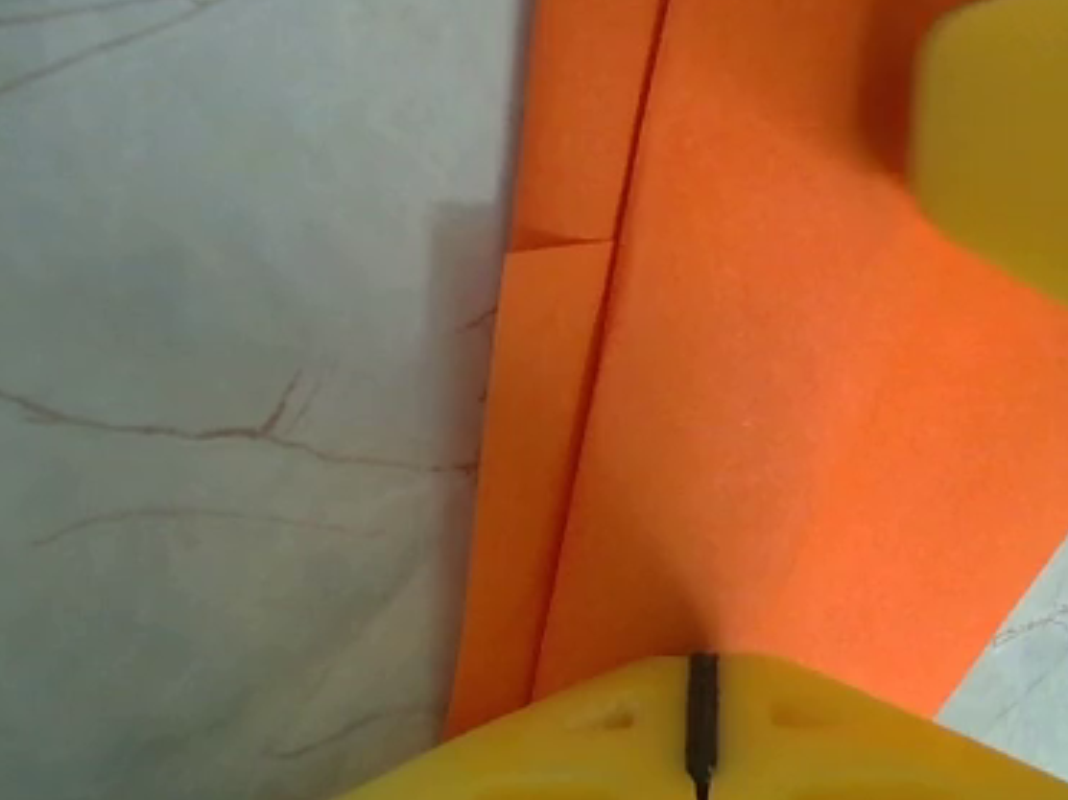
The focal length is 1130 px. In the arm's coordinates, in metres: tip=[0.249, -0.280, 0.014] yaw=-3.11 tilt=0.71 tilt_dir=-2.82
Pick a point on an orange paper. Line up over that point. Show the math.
Orange paper: pixel (781, 430)
Spot straight below the gripper: (682, 705)
Offset right in the picture ≈ 0.009 m
Offset up in the picture ≈ 0.023 m
Picture right, in the arm's axes = (cos(yaw), sin(yaw)) = (cos(-3.11), sin(-3.11)) = (-1.000, -0.032)
Picture up, in the arm's axes = (-sin(yaw), cos(yaw)) = (0.032, -1.000)
Move = offset right × picture right + offset up × picture up = 0.009 × (-1.000, -0.032) + 0.023 × (0.032, -1.000) = (-0.008, -0.023) m
New position = tip + move = (0.249, -0.280) + (-0.008, -0.023) = (0.241, -0.303) m
Length of the move = √((-0.008)² + (-0.023)²) = 0.024 m
Lined up already (within 0.02 m)? 0.024 ≥ 0.02, so no
